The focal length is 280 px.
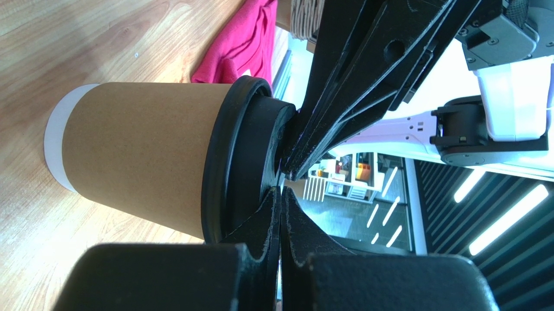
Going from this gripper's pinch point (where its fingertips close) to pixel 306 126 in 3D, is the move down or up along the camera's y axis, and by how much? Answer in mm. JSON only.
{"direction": "up", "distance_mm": 35}

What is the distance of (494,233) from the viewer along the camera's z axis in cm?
297.9

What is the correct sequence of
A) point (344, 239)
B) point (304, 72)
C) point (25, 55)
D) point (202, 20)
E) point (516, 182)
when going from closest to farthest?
1. point (25, 55)
2. point (202, 20)
3. point (304, 72)
4. point (516, 182)
5. point (344, 239)

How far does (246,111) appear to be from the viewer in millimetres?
120

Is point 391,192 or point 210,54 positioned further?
point 391,192

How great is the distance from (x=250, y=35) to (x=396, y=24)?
264mm

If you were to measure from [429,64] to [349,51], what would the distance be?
0.062 metres

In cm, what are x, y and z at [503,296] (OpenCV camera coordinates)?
(218.9, 135.9, 273.5)

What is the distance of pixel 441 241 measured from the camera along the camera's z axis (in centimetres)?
374.2

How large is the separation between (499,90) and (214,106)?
303 mm

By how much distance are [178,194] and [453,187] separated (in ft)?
14.245

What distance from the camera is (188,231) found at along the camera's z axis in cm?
13.0

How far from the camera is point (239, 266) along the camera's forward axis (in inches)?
1.29

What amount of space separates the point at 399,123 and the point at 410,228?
4378 mm

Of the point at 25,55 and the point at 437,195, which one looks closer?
the point at 25,55

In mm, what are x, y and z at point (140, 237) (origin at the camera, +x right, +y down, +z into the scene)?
(-110, 63, 220)

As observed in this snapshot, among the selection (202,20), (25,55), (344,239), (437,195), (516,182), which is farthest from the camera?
(344,239)

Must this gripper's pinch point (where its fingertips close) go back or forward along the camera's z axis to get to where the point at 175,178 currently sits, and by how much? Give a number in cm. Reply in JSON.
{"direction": "back", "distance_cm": 3.4}

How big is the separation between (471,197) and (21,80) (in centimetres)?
412.8

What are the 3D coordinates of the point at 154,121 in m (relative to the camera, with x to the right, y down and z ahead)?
(-0.055, -0.016, 0.122)

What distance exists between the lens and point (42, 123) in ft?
0.413

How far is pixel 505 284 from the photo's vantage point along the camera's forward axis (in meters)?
2.736

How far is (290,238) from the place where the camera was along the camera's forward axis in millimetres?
80

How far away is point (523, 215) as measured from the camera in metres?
2.701

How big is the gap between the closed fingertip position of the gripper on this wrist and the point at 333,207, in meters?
4.612

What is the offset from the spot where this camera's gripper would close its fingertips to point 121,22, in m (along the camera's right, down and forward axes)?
(-0.092, -0.098, 0.012)

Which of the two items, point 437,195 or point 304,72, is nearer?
point 304,72
